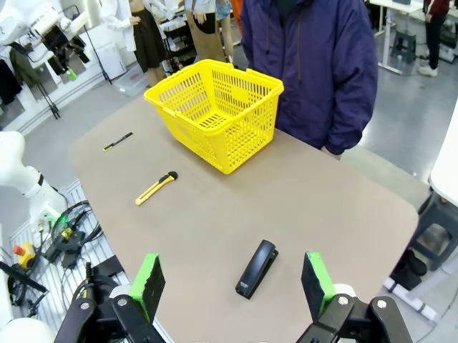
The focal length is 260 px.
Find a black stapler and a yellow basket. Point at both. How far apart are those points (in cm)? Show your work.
Black stapler: at (262, 259), depth: about 47.7 cm
Yellow basket: at (217, 107), depth: about 90.2 cm
Difference across the image: about 42.0 cm
Depth difference = 90.2 - 47.7 = 42.5 cm
Total distance = sqrt(difference across the image^2 + depth difference^2) = sqrt(42.0^2 + 42.5^2) = 59.8 cm
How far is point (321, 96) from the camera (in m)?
0.673
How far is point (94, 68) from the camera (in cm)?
368.6
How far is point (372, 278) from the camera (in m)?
0.447
